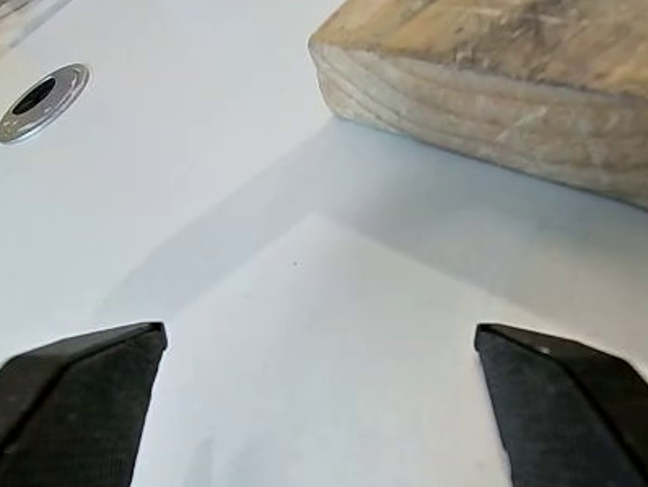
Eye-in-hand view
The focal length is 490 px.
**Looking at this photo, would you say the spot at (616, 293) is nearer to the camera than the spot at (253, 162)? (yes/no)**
Yes.

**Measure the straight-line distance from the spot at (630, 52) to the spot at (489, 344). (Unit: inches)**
2.3 in.

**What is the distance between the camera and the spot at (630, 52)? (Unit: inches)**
3.8 in.

